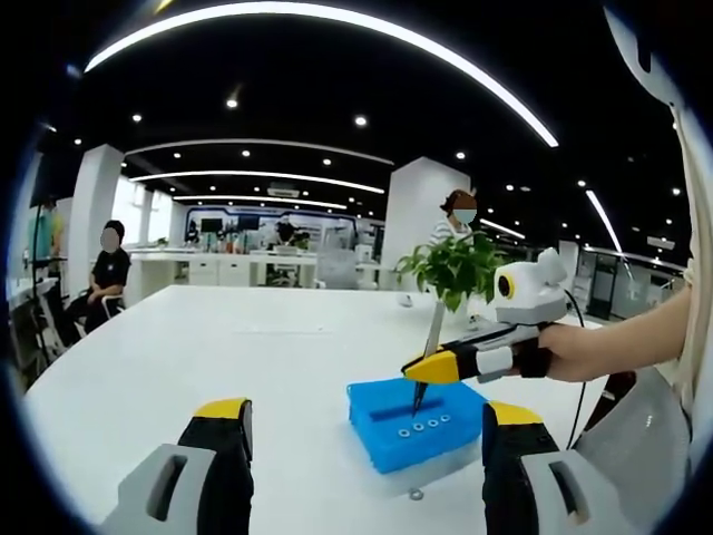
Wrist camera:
Which lies at a shorter distance from the camera: the washers @ <432, 421> or the tweezers @ <430, 339>? -> The tweezers
Say the depth of the point at <195, 400>. (in cm) Round it. Spell it out. -> Twenty-four centimetres
depth of the point at <521, 435>
(in cm) Round it. Spell it out. -> Six centimetres
I want to know how far the point at <320, 222> is from the camera. (in cm) Round it. Spell it out. -> Four hundred ninety-eight centimetres
In terms of distance to the camera, which is greater: the point at <414, 365> or the potted plant @ <457, 268>? -> The potted plant @ <457, 268>
Please tell me the depth of the point at <535, 243> as seen from the camera. (in cm) Round it. Spell it out. -> Four hundred twenty centimetres
